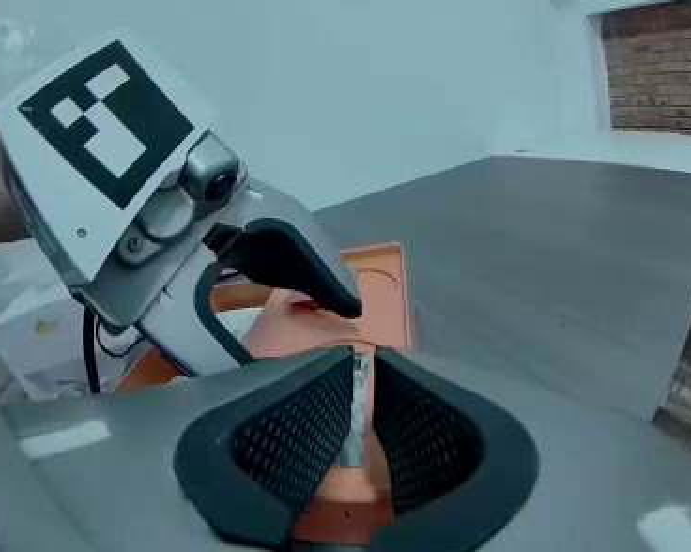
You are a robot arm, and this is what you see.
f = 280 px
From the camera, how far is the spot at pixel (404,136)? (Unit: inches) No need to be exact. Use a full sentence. The camera sees the spot at pixel (404,136) at a depth of 31 inches.
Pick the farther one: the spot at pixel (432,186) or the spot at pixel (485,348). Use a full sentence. Of the spot at pixel (432,186) and the spot at pixel (485,348), the more remote from the camera is the spot at pixel (432,186).
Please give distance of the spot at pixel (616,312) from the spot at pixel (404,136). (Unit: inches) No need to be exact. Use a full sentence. From the spot at pixel (616,312) to the spot at pixel (404,136) it is 30 inches.
